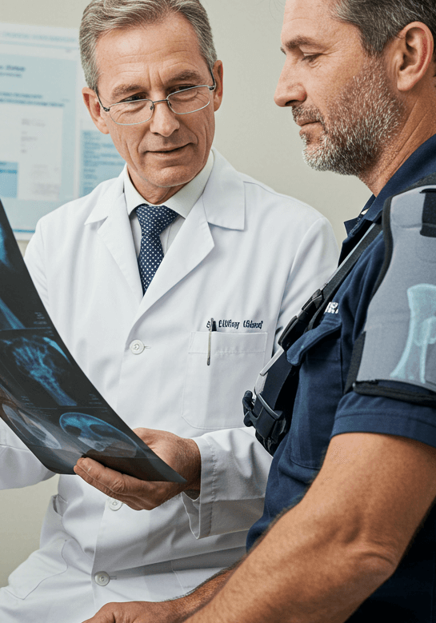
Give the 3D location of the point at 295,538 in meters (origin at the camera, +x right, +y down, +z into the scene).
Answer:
(0.07, 0.21, 0.81)

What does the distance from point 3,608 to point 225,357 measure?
59 centimetres

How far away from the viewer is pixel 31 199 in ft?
7.35

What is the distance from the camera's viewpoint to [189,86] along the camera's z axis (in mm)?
1625

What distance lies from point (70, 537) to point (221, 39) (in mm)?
1441

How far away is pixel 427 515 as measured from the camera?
864 millimetres

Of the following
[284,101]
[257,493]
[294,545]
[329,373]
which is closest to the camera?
[294,545]

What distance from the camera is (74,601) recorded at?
1493 millimetres

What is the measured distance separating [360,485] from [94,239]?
105cm

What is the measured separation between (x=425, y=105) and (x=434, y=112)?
18 mm

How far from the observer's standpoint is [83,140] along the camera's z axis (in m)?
2.27

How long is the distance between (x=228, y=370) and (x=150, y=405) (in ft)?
0.50

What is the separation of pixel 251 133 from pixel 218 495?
1.30 meters

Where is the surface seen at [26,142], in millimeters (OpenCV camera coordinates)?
(-501, -440, 2224)

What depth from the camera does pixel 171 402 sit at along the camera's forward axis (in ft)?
5.10

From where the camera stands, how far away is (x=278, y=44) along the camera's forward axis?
2407 millimetres

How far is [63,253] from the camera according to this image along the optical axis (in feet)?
5.61

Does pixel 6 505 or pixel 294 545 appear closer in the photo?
pixel 294 545

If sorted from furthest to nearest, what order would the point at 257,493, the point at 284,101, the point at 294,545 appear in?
1. the point at 257,493
2. the point at 284,101
3. the point at 294,545

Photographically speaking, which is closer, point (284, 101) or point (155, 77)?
point (284, 101)

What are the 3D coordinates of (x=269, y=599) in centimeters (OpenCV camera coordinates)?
(5, 26, 81)

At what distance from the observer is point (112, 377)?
1.59 metres

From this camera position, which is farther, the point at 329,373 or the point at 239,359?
the point at 239,359
